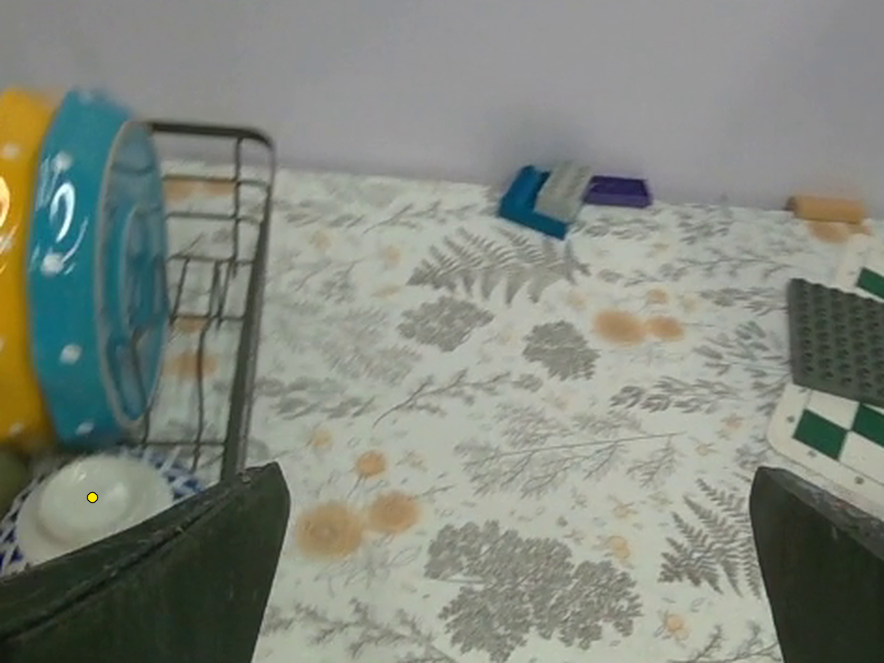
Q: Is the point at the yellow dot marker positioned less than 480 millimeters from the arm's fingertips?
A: Yep.
